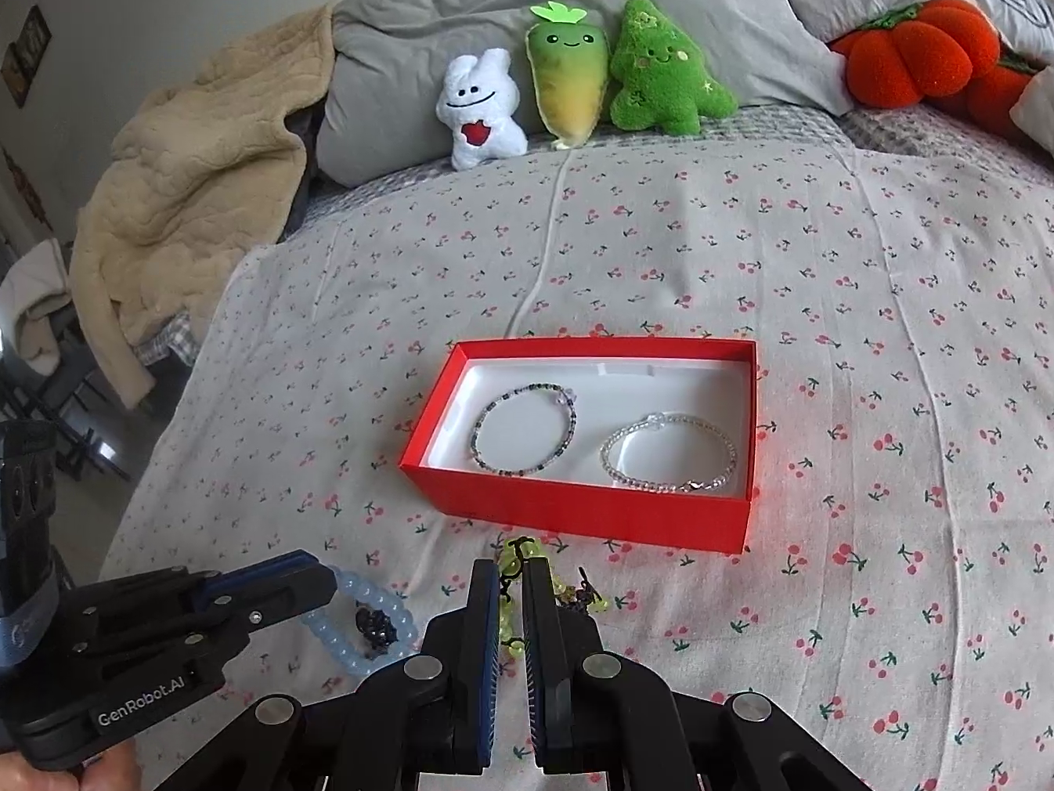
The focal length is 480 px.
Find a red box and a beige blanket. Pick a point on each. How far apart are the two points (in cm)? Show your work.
Red box: at (589, 507), depth ~ 22.2 cm
Beige blanket: at (197, 174), depth ~ 67.8 cm
Difference across the image ~ 86.0 cm
Depth difference = 67.8 - 22.2 = 45.6 cm
Total distance = sqrt(difference across the image**2 + depth difference**2) = sqrt(86.0**2 + 45.6**2) = 97.3 cm
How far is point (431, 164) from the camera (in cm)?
70.6
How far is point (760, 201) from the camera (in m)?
0.330
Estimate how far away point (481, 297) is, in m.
0.405
